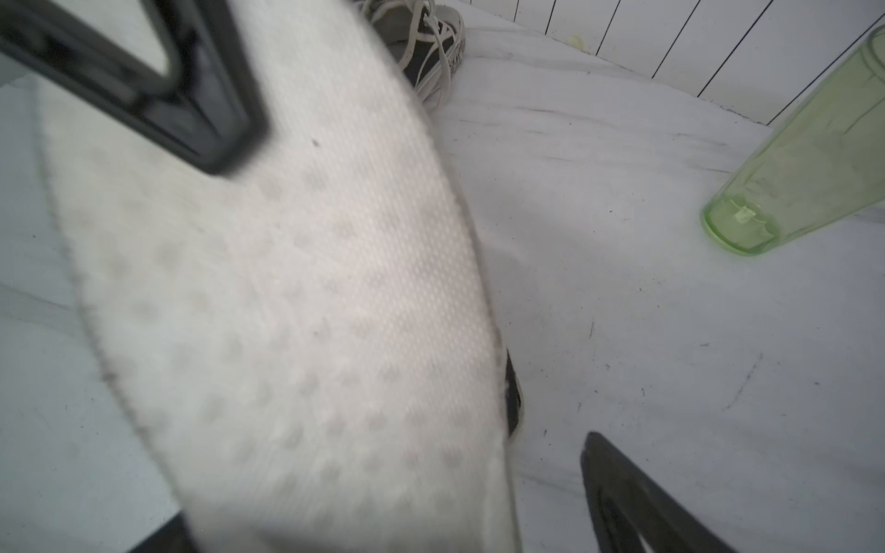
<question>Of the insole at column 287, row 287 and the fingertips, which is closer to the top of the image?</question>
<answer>the insole at column 287, row 287</answer>
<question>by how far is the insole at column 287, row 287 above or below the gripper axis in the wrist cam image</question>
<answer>up 2.3 in</answer>
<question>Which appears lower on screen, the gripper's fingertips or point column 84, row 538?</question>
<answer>point column 84, row 538</answer>
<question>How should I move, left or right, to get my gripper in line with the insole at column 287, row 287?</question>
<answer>left</answer>
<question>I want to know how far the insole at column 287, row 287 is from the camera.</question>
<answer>about 2.3 in</answer>
